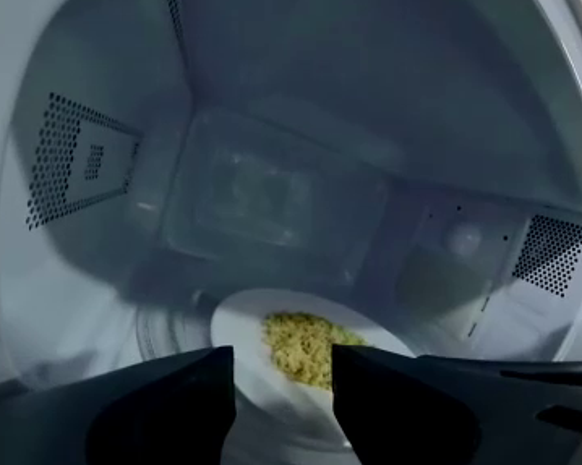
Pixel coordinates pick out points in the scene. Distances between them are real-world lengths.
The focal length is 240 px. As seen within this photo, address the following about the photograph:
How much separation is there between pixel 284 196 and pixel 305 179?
1.42 inches

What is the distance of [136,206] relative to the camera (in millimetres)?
211

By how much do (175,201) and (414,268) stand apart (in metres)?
0.290

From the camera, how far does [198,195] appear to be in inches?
10.94

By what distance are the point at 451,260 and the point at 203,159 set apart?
0.292 meters

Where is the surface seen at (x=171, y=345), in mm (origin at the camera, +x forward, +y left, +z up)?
(132, 72, -69)

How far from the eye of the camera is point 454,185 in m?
0.239

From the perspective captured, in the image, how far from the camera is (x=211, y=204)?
287 mm

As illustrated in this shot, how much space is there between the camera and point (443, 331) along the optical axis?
0.214 metres

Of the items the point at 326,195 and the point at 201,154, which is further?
the point at 326,195

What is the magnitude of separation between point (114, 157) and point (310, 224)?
24.6 cm

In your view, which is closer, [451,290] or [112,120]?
[112,120]

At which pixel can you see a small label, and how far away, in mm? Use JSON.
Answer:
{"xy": [94, 161], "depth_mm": 115}

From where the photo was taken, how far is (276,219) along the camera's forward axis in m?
0.319

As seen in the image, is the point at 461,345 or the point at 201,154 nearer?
the point at 461,345

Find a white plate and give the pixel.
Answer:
(247, 329)

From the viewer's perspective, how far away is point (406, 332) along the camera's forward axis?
0.835 feet

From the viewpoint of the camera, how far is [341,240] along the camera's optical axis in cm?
35.5

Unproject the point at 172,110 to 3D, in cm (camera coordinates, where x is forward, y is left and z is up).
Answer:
(19.0, 10.4, 10.7)
